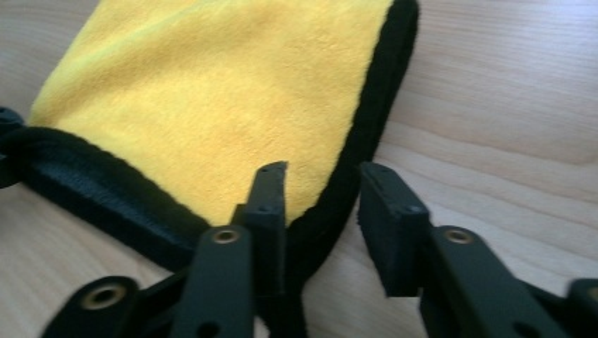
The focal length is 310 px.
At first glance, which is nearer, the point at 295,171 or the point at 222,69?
the point at 295,171

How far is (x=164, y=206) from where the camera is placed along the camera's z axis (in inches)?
4.79

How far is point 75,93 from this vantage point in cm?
17.5

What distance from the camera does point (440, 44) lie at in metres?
0.158

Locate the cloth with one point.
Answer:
(213, 92)

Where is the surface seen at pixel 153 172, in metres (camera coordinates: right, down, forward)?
(-0.065, 0.002, 0.137)

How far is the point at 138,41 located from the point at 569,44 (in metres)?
0.216

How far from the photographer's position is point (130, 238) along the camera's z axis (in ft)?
0.419

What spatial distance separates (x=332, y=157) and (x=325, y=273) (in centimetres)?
4.4

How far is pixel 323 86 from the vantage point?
14.3 cm

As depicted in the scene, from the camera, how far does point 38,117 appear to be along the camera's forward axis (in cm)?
17.8

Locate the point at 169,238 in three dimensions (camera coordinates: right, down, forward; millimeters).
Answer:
(-48, 26, 114)

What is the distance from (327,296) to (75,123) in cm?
16.8

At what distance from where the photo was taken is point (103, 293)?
5.5 centimetres

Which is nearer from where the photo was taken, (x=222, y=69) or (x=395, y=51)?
(x=395, y=51)

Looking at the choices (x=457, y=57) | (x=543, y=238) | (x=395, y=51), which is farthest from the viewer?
(x=457, y=57)

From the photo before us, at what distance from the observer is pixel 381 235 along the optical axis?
79 mm

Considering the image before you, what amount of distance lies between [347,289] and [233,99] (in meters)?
0.100
